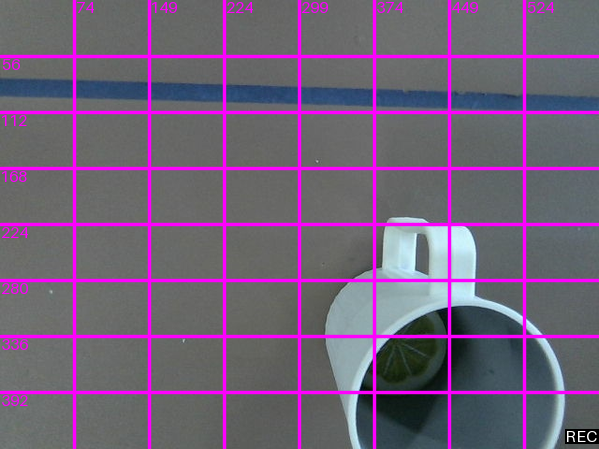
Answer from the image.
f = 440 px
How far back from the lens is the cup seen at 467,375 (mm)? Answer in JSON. {"result_mm": 227}
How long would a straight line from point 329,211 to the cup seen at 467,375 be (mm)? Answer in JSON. {"result_mm": 114}
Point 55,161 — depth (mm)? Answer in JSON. {"result_mm": 240}
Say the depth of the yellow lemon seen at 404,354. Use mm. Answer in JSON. {"result_mm": 240}
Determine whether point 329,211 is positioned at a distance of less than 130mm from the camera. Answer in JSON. {"result": false}
